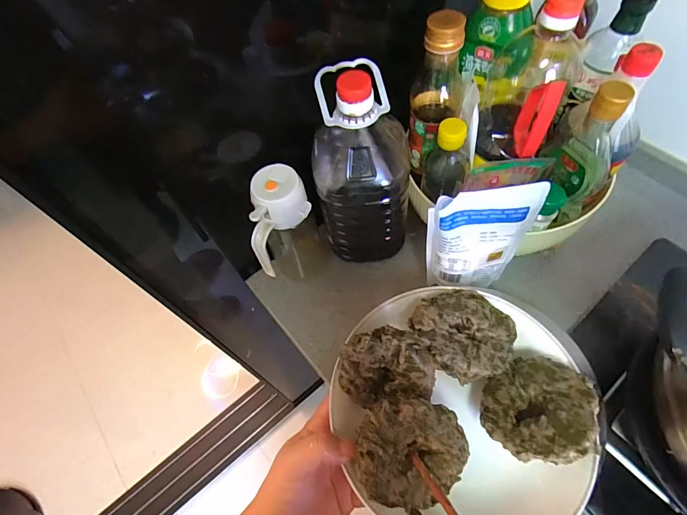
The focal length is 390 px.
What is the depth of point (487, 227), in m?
0.439
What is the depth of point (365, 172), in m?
0.434
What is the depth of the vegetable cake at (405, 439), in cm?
28.4
